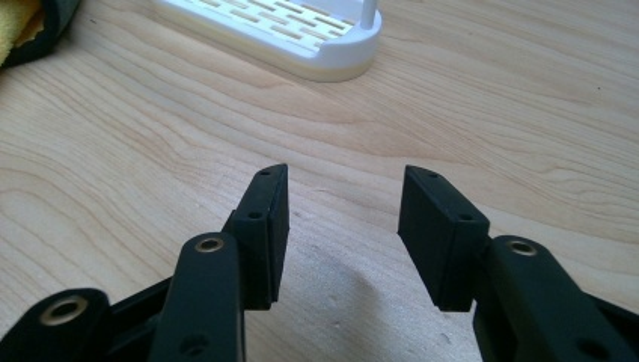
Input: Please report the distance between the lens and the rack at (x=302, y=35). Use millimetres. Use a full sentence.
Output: The rack at (x=302, y=35) has a depth from the camera of 200 mm.
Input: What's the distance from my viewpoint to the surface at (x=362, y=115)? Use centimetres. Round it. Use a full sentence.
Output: The camera sees the surface at (x=362, y=115) at a depth of 18 cm.
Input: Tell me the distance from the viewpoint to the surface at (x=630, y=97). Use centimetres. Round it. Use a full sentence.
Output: The camera sees the surface at (x=630, y=97) at a depth of 21 cm.
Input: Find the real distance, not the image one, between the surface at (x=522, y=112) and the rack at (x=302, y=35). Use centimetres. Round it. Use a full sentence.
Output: distance from the surface at (x=522, y=112) to the rack at (x=302, y=35) is roughly 14 cm
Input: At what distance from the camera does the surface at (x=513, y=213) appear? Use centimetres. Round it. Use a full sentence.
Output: Along the camera's viewing axis, the surface at (x=513, y=213) is 15 cm out.
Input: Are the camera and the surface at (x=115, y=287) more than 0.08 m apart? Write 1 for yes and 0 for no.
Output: 1
